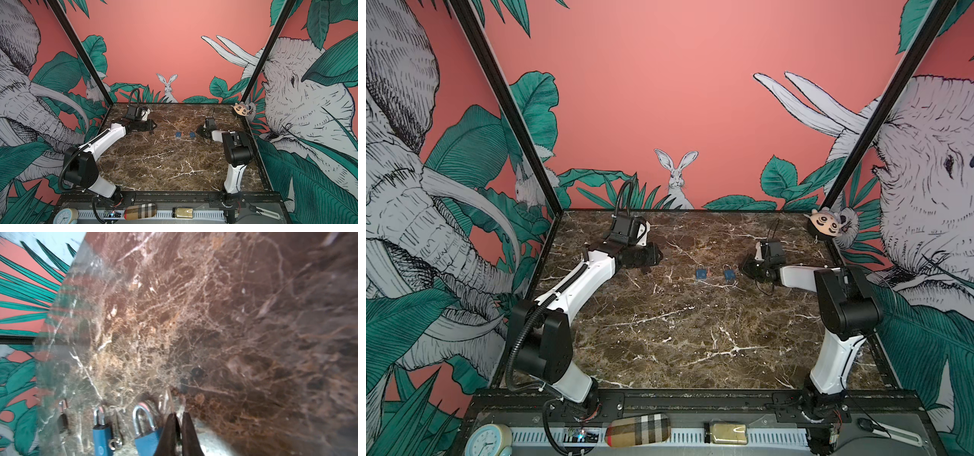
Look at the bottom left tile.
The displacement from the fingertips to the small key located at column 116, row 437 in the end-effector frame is eight centimetres left, nine centimetres down and four centimetres forward.
